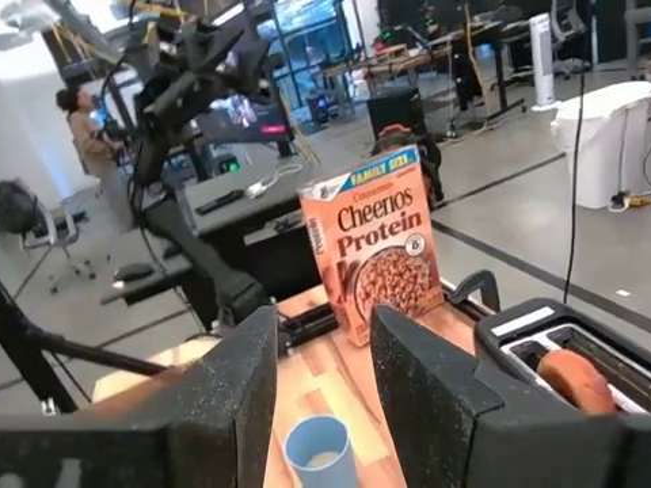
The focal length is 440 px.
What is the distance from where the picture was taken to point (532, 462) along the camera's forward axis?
0.049 m

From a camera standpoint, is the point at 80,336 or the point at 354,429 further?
the point at 80,336

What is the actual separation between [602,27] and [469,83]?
132.8 centimetres

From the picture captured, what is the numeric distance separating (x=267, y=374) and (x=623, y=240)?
274.5 cm

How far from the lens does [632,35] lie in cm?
434.1

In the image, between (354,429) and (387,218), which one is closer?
(354,429)

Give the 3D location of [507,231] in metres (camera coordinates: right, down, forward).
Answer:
(1.096, -0.078, 2.759)

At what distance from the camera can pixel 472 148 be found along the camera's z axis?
4338 millimetres

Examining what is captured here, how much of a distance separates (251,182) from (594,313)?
1538 mm

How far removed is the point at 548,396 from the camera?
0.208 feet

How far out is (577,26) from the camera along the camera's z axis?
4943 mm

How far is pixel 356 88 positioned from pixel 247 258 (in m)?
4.215

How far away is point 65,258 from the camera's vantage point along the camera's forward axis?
428.3 cm

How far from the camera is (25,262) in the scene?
4335 millimetres

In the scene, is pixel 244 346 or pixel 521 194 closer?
pixel 244 346

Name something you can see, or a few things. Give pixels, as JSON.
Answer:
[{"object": "person", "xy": [80, 109]}]

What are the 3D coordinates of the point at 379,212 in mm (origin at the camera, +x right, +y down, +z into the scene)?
(88, -54, 751)

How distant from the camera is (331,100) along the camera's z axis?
516.6 centimetres
